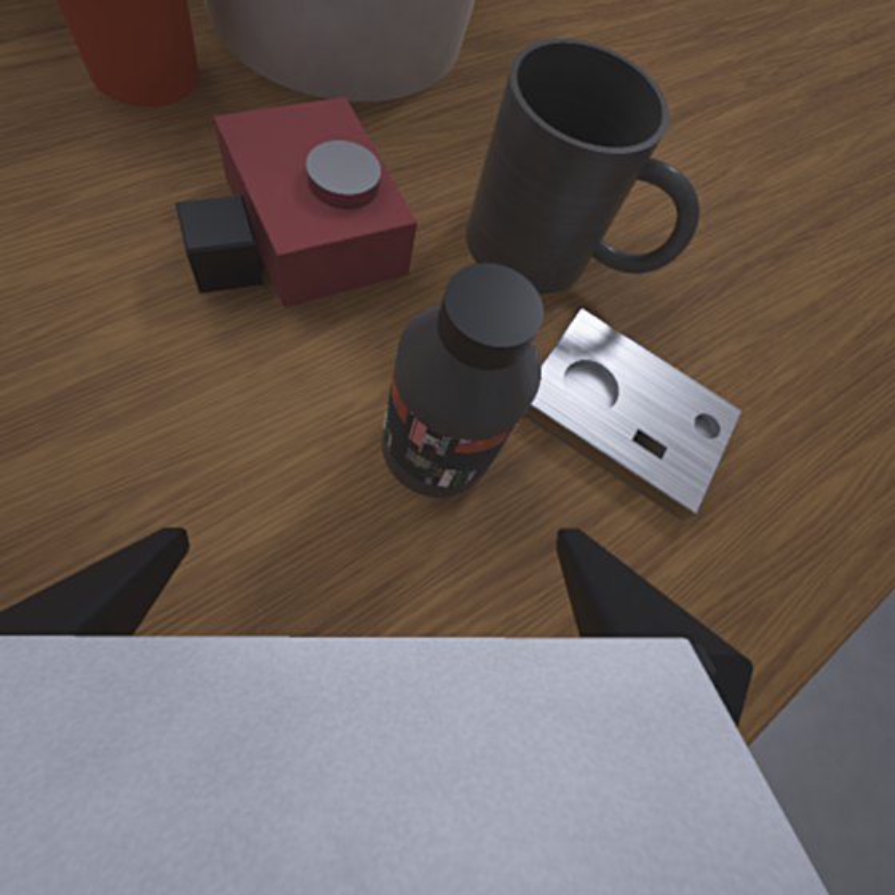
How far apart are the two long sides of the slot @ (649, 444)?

0.3 inches.

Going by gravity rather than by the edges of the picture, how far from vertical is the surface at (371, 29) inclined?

4 degrees.

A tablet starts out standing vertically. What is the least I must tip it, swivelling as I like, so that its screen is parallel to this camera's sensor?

64 degrees.

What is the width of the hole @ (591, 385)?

1.1 inches.

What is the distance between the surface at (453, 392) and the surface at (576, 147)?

4.9 inches.

